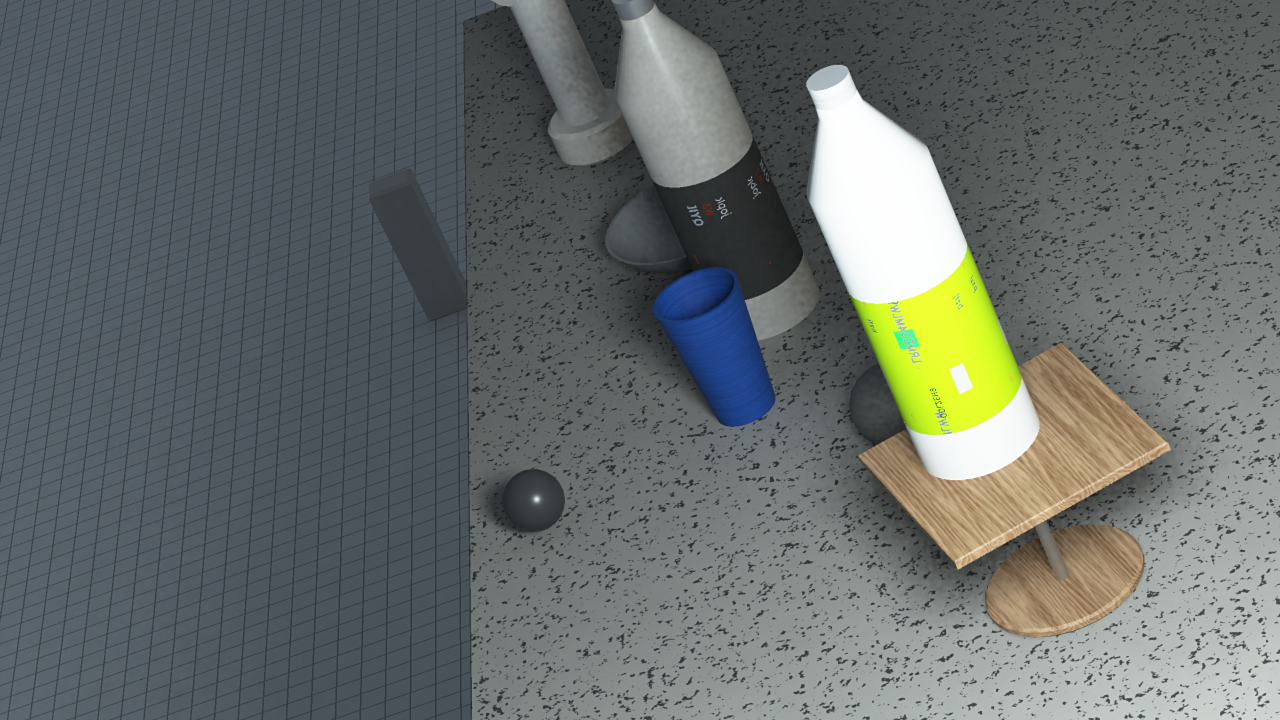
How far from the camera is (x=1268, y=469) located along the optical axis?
3.162 m

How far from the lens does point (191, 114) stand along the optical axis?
6394 mm

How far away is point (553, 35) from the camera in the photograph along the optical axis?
3.863m

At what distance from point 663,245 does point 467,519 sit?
151.1 centimetres

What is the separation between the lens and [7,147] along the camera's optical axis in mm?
6540

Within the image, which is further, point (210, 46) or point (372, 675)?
point (210, 46)

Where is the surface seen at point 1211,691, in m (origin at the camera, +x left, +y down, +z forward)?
(-0.385, 0.223, 2.981)

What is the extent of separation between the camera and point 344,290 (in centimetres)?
578.6

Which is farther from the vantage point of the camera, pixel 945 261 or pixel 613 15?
pixel 613 15

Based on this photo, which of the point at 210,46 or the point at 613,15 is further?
the point at 210,46

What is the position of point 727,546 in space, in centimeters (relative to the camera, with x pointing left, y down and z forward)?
(-6.6, 14.1, 334.5)

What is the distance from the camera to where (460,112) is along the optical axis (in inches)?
239.19

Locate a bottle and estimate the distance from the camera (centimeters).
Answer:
(709, 166), 348.3 centimeters

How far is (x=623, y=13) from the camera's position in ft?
11.301

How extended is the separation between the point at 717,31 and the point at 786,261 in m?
0.538

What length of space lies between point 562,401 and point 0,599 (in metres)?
2.019

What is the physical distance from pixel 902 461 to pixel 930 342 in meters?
0.139

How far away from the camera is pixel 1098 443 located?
9.986ft
